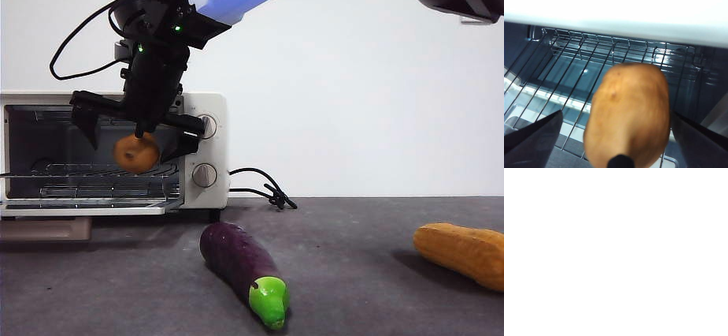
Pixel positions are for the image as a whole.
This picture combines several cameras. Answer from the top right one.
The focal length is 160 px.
In this photo, of point <594, 74> and the potato at <630, 112>, the one closer to the camera is the potato at <630, 112>.
In this image, the depth of point <550, 124> is roughly 11cm.
Point <682, 46> sits deeper in the scene than point <644, 118>, by 17cm.
